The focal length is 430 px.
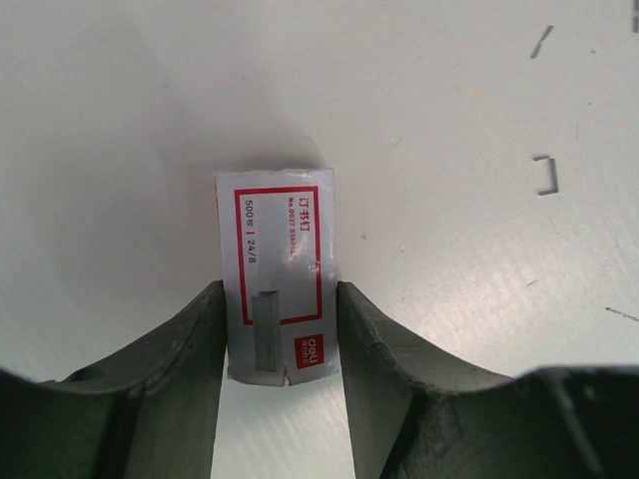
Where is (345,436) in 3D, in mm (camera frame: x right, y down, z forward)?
(9, 73, 159)

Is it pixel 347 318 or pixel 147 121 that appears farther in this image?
pixel 147 121

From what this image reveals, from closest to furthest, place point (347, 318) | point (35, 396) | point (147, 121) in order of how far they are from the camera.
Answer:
point (35, 396) → point (347, 318) → point (147, 121)

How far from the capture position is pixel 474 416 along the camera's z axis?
0.157 feet

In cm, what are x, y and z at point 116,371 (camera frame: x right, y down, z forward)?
(-3.6, 2.3, 7.2)

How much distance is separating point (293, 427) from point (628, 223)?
142 mm

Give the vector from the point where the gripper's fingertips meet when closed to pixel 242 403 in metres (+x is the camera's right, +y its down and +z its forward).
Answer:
(-0.015, 0.041, 0.006)

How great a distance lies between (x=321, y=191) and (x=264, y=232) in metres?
0.022

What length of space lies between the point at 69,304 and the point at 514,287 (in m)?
0.159

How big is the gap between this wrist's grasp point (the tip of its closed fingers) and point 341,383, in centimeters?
4.1

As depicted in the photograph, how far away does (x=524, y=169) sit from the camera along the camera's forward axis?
157mm

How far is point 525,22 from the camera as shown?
0.499ft

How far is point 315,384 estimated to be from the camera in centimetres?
15.6

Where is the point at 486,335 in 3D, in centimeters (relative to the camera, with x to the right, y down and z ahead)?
(6.0, 3.5, 16.1)

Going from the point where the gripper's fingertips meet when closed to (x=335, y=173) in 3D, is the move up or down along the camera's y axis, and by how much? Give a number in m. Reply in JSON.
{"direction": "up", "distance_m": 0.042}

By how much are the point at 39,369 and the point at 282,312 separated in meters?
0.093

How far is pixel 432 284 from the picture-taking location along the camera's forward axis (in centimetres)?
15.7

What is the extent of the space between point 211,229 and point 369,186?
5.7 centimetres

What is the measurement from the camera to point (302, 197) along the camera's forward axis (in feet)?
0.432

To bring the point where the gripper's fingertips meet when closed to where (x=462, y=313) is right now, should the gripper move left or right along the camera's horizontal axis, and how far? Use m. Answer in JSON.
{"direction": "right", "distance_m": 0.065}

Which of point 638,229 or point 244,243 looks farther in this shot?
point 638,229

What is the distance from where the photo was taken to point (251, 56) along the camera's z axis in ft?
0.474

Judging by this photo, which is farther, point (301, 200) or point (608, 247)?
point (608, 247)

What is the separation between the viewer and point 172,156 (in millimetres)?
145

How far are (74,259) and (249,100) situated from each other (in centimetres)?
8.3

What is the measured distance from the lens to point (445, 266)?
0.157 meters

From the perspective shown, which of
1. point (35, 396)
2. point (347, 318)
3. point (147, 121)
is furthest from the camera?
point (147, 121)
